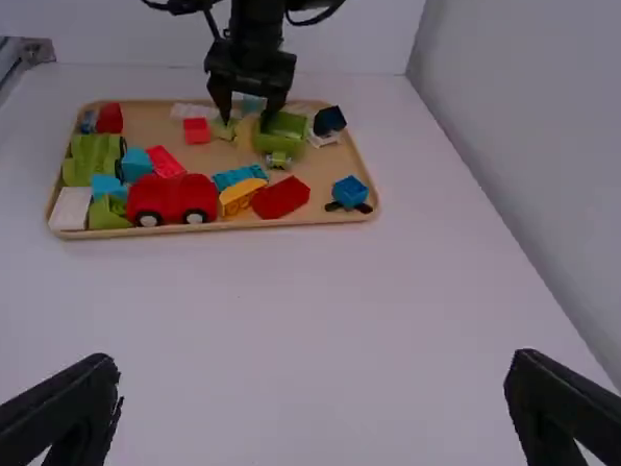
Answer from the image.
Question: Looking at this image, would you say the red wheeled car sits within 600 mm of the gripper's fingertips in a direct line? Return a boolean.
Answer: True

Question: Gripper needs clearance from the yellow block at (234, 198). Right or left?
Answer: right

